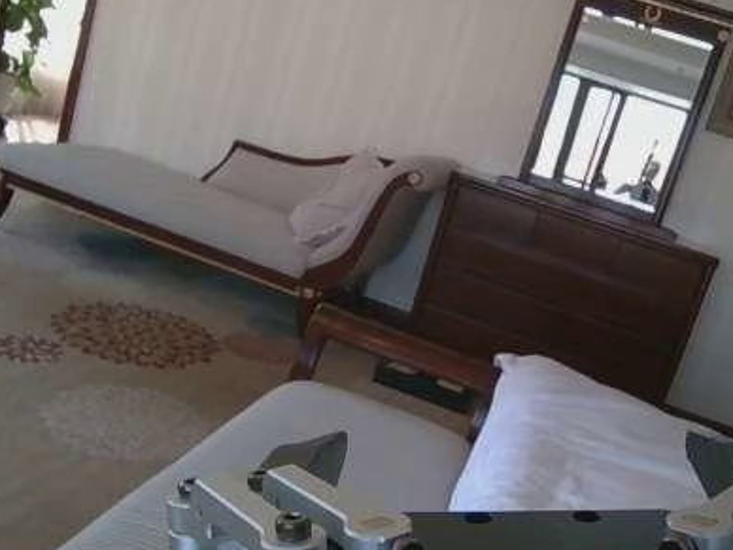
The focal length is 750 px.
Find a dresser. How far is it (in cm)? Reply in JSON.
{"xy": [558, 276], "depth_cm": 313.8}
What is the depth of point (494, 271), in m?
3.176
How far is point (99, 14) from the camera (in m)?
3.765
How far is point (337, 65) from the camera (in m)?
3.622
